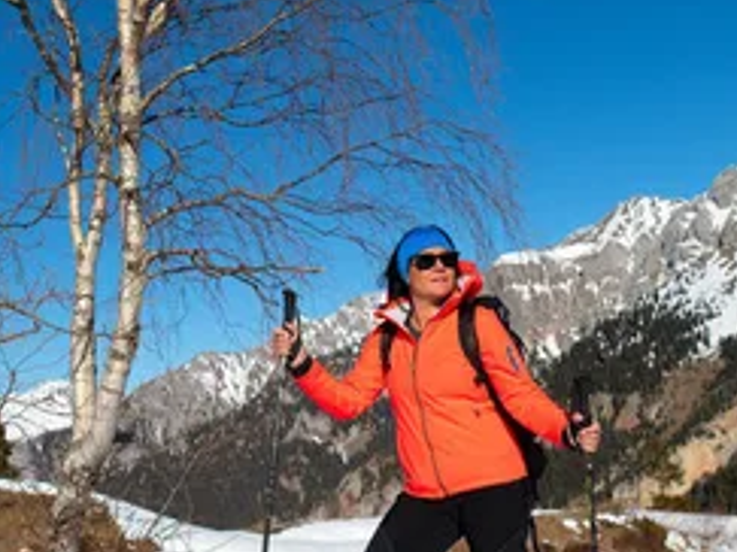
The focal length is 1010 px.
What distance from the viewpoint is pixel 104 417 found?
15.4ft

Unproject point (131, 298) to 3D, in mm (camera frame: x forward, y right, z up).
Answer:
(4805, -1132, -113)

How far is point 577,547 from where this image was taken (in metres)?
18.2

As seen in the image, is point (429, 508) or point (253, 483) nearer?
point (429, 508)

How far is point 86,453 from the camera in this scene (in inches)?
183

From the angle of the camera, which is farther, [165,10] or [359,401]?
[165,10]

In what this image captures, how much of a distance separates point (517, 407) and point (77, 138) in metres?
2.53

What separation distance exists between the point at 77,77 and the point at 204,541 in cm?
1168

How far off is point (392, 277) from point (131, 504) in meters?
1.49

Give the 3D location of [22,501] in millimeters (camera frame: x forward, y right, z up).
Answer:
(5407, -1873, -1228)

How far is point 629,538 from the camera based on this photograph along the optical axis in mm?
19622

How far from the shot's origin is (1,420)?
4382mm

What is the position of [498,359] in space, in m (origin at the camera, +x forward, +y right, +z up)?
(3.93, 0.50, -0.33)

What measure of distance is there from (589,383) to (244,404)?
159 cm

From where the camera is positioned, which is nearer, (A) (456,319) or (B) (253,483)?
(A) (456,319)

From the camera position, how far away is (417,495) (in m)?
4.11

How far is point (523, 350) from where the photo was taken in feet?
13.6

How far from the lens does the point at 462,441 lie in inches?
156

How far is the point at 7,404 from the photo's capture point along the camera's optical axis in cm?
421

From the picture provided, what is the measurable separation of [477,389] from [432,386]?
18cm

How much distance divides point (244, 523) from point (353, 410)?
204 centimetres
